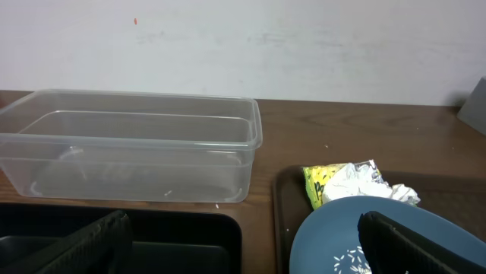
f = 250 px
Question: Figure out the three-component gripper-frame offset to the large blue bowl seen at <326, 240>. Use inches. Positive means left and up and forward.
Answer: -3, -5, 4

